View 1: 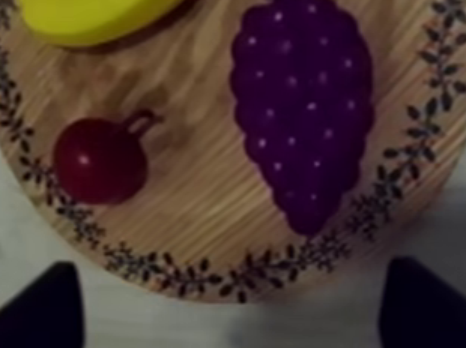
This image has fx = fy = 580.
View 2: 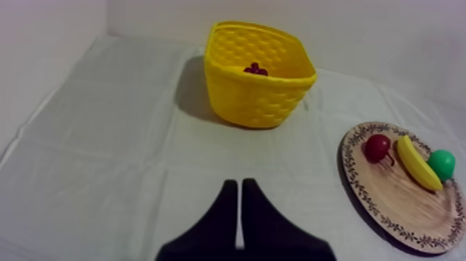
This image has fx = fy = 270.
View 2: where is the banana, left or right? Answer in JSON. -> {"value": "right"}
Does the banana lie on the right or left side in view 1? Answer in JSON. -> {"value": "left"}
